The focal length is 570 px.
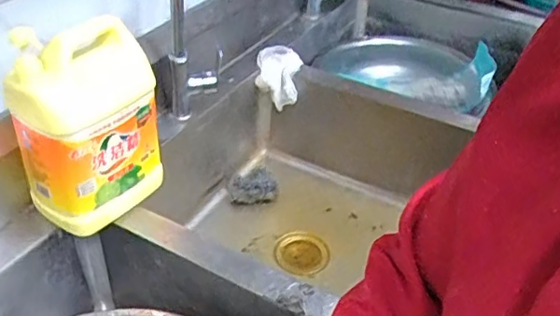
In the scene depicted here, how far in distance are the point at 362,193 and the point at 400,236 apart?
963 millimetres

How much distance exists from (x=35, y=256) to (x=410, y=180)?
2.940 ft

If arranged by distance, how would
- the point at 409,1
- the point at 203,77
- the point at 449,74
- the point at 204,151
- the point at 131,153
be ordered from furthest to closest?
the point at 409,1 > the point at 449,74 > the point at 204,151 > the point at 203,77 > the point at 131,153

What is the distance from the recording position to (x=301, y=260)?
121.6 centimetres

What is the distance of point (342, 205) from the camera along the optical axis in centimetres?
136.1

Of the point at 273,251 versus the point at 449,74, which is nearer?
the point at 273,251

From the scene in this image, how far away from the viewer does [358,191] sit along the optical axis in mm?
1398

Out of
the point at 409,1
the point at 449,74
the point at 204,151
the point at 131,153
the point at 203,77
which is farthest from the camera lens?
the point at 409,1

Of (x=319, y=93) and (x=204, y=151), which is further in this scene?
(x=319, y=93)

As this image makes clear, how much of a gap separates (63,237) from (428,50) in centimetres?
124.1

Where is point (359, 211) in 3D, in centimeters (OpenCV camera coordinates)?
(19.0, 12.8, 134.7)

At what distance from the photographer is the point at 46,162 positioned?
76.8 centimetres

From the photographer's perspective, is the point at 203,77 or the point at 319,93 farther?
the point at 319,93

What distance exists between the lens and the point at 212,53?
1.356 metres

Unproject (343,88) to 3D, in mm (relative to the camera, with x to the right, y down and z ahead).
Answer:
(172, -187, 1525)

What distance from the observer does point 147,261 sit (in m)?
0.903

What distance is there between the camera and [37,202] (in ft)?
2.735

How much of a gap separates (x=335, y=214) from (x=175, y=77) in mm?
501

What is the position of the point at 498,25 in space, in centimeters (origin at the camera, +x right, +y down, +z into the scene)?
(69.4, -41.9, 179.4)

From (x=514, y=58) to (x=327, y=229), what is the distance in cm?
89.0

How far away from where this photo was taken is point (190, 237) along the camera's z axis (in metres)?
0.884

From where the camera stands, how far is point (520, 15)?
5.961 ft

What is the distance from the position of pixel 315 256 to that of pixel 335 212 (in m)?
0.157
